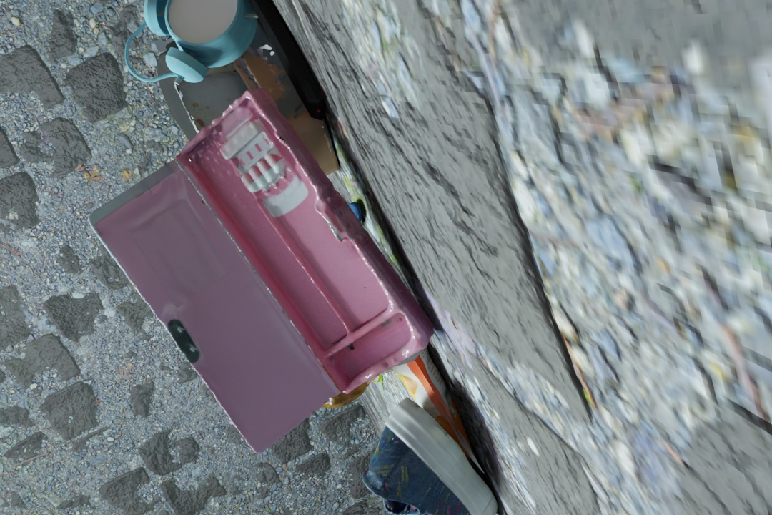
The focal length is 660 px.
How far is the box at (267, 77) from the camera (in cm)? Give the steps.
Edges: (257, 32), (339, 168)
Real span ≈ 14.3 cm
Span in pixels = √((339 − 257)² + (168 − 32)²) = 159 px
Depth = focal length × real span / span in pixels = 660 × 14.3 / 159 = 59.4 cm
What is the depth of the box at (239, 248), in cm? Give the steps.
Edges: (186, 144), (359, 386)
Real span ≈ 23.2 cm
Span in pixels = √((359 − 186)² + (386 − 144)²) = 297 px
Depth = focal length × real span / span in pixels = 660 × 23.2 / 297 = 51.6 cm
